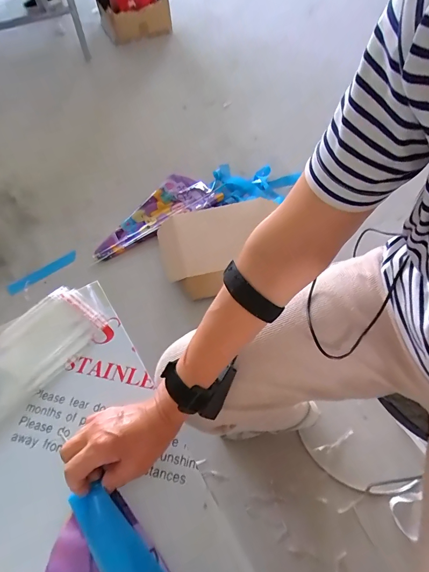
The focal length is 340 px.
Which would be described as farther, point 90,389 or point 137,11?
point 137,11

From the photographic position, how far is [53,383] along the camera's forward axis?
46.6cm

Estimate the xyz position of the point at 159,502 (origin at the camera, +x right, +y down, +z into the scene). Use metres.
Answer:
(-0.063, 0.248, 0.391)

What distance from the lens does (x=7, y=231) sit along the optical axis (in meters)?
1.30

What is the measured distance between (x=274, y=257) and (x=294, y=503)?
0.70 metres

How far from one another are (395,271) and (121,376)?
14.72 inches

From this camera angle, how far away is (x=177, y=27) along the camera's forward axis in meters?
1.63

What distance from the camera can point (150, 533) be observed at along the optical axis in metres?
0.37

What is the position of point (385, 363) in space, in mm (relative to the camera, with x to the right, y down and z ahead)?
(208, 95, 416)

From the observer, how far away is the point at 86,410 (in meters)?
0.45

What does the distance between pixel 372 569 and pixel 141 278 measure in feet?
3.29

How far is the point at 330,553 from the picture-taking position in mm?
706

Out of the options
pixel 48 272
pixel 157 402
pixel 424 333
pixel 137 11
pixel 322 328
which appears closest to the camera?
pixel 424 333

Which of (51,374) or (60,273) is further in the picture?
(60,273)

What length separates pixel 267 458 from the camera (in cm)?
84.1

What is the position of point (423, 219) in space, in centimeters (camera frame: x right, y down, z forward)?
(15.1, -4.8, 24.6)

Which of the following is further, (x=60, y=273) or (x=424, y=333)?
(x=60, y=273)

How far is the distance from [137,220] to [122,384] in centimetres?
79.1

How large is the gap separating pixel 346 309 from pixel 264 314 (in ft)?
0.45

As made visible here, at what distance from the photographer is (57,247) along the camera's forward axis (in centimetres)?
123.9

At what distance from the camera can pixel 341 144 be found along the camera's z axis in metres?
0.25

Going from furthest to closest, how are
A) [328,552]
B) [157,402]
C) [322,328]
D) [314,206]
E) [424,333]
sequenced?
[328,552]
[322,328]
[157,402]
[424,333]
[314,206]

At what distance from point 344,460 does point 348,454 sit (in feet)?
0.05
